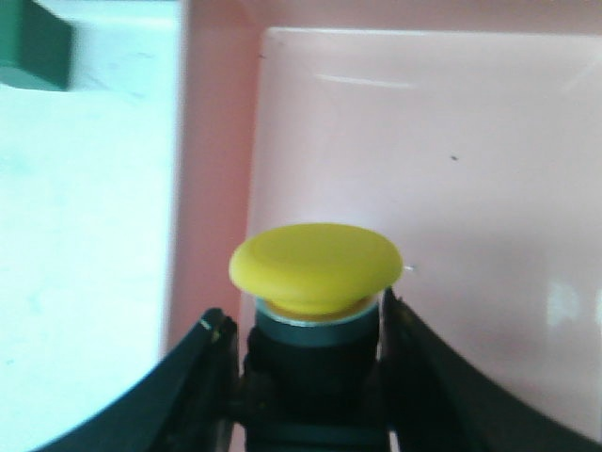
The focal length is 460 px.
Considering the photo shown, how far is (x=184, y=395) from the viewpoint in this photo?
0.253 feet

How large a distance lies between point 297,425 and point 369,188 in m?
0.218

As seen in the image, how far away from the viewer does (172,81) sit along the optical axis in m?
0.331

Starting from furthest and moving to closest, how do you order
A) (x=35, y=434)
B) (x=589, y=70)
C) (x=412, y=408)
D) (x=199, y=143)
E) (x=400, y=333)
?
(x=35, y=434) → (x=589, y=70) → (x=199, y=143) → (x=400, y=333) → (x=412, y=408)

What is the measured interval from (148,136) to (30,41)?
0.294 ft

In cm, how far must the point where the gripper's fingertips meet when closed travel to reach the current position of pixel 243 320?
17.8

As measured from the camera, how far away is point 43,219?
0.343 m

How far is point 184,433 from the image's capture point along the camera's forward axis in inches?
2.73

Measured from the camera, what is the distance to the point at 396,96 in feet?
0.974

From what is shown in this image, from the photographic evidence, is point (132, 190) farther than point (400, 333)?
Yes

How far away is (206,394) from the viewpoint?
8.0 centimetres

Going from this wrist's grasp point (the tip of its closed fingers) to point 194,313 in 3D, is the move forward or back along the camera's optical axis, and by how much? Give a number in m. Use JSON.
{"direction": "forward", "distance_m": 0.110}

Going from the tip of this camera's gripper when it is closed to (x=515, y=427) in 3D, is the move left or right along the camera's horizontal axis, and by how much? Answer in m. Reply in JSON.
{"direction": "right", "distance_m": 0.027}

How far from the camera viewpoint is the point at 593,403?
26.7cm

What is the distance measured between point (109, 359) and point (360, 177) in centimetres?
21.2

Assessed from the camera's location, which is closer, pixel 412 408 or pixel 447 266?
pixel 412 408

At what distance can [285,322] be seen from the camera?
92 millimetres

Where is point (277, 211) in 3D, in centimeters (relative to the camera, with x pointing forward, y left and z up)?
(30.5, 1.3, 0.2)

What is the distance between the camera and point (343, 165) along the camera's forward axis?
0.300 meters

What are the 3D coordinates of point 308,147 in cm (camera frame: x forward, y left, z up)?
(30.5, -0.7, 4.5)

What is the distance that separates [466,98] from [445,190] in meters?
0.059

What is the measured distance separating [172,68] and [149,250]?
13.0cm

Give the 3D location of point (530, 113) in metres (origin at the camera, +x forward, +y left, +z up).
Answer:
(0.283, -0.141, 0.061)

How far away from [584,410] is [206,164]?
254mm

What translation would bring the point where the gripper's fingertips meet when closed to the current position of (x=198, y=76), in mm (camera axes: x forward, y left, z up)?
(110, 51, 99)

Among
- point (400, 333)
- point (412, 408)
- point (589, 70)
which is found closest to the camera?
point (412, 408)
